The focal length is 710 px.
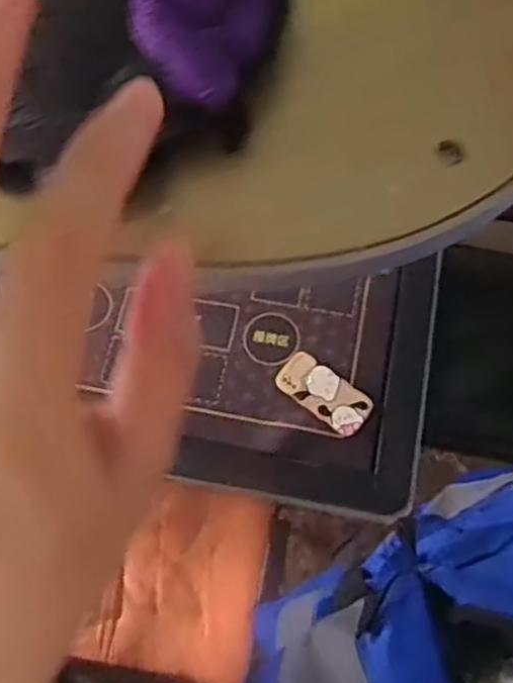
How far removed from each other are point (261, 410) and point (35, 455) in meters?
1.13

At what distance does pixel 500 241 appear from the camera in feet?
7.20

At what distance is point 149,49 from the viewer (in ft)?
0.58

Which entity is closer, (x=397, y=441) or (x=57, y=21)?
(x=57, y=21)

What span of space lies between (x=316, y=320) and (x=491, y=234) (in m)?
1.11

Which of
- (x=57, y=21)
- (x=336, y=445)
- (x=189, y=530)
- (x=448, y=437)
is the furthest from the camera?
(x=448, y=437)

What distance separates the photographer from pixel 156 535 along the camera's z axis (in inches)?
56.65

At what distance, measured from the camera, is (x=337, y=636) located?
1.361ft

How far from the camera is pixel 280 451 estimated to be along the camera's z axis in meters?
1.23

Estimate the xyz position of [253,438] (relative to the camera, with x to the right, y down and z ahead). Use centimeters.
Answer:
(-0.5, 16.8, 122.7)

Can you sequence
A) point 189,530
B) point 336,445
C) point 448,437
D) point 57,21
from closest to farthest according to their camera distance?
point 57,21 < point 336,445 < point 189,530 < point 448,437

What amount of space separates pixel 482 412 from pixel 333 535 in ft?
1.79

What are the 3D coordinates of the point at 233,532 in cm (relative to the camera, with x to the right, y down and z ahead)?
(-4.5, 37.1, 138.0)

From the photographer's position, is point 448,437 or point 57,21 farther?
point 448,437

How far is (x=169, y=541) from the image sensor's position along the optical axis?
4.659 ft

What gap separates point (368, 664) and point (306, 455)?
86.0cm

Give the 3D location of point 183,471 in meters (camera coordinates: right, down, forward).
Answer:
(-0.124, 0.221, 1.209)

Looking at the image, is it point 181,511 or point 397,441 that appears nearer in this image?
point 397,441

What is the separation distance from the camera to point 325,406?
1245mm

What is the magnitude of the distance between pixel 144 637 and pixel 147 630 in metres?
0.01

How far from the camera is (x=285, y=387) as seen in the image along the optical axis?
126.2 centimetres

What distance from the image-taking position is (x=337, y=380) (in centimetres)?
126.6

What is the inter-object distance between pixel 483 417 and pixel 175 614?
2.576 feet
